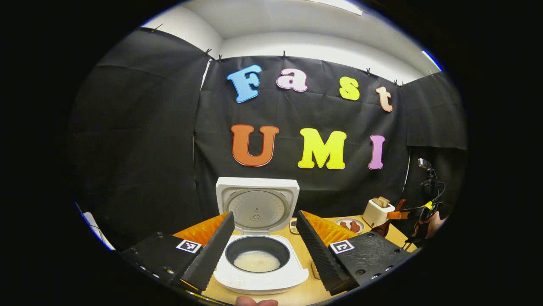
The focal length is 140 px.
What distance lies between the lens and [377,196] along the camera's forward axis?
75.5 centimetres

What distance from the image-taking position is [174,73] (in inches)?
20.84

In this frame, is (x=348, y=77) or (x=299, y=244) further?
(x=348, y=77)

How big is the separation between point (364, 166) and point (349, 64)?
3.446 feet

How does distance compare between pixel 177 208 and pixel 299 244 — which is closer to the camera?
pixel 299 244

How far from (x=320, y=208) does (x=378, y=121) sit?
34.91 inches

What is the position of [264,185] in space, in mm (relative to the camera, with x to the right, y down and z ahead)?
(-17, 91, 344)

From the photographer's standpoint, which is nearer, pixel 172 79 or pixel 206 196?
pixel 172 79

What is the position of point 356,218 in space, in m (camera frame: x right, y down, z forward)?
(0.589, 0.499, 0.699)

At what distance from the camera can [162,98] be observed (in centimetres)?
52.2

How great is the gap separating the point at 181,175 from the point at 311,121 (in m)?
0.959

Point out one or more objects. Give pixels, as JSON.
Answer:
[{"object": "rice cooker", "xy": [259, 263]}]

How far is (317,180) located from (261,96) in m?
0.765

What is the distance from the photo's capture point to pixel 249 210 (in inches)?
14.67

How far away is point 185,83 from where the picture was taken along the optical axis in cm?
65.5

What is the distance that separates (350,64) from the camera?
0.823 m

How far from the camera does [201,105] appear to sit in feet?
2.766

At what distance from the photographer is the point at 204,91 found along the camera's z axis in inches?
33.21
